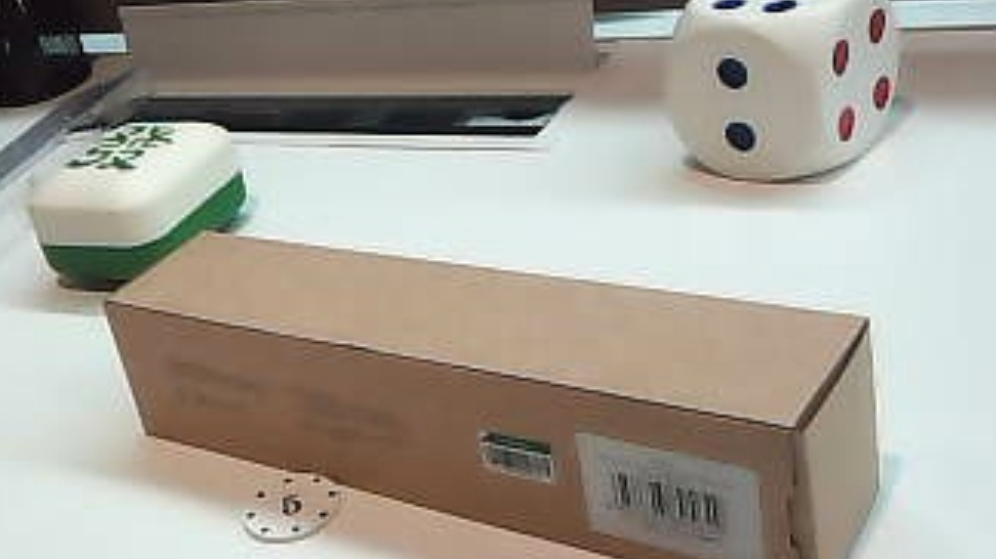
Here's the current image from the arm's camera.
(1) How long is the rectangular box from one end to the other?
Solution: 11.5 inches
(2) Camera-to-rectangular box range?
Solution: 18.2 inches
(3) Jaw opening for the rectangular box?
Solution: 3.6 inches
